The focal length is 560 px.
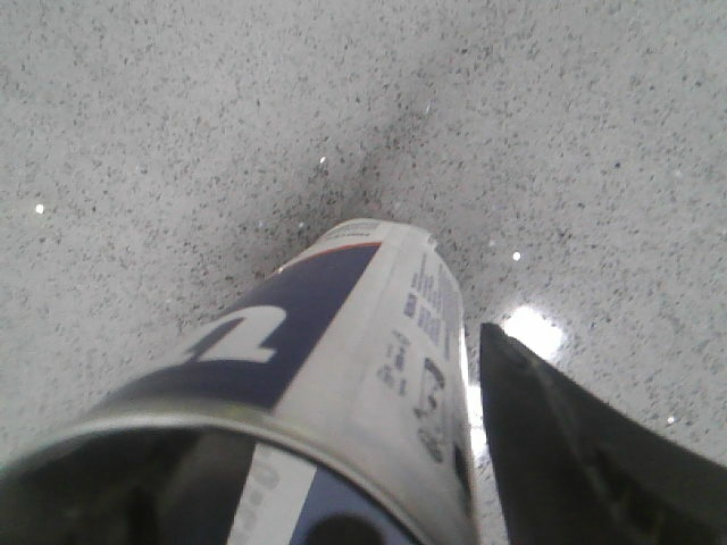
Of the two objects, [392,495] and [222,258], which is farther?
[222,258]

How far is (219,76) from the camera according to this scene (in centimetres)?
29.7

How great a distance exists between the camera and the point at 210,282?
285mm

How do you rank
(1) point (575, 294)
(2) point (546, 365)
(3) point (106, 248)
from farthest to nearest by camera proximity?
(3) point (106, 248) → (1) point (575, 294) → (2) point (546, 365)

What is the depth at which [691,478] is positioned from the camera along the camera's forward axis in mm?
64

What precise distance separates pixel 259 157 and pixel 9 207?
0.444ft

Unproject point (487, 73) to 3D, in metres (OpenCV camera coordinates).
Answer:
(0.063, -0.089, 0.285)

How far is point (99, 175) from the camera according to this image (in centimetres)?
29.6

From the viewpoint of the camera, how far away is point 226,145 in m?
0.292

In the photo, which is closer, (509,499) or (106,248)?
(509,499)

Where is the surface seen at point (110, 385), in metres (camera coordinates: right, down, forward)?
(-0.127, 0.068, 0.283)

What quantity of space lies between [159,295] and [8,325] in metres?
0.080

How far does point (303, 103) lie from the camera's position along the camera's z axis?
0.957ft

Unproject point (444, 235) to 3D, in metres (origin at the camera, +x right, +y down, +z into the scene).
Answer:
(0.040, -0.007, 0.277)

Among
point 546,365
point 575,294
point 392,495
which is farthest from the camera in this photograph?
point 575,294

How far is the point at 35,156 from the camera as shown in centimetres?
30.0

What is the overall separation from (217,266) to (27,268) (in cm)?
10.0

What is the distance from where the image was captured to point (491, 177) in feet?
0.915

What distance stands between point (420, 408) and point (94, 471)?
4.8 centimetres

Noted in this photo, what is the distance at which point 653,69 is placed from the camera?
278 millimetres

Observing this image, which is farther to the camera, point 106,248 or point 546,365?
point 106,248

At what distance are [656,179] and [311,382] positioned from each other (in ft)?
0.808

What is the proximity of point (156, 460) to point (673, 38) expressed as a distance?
0.998 ft
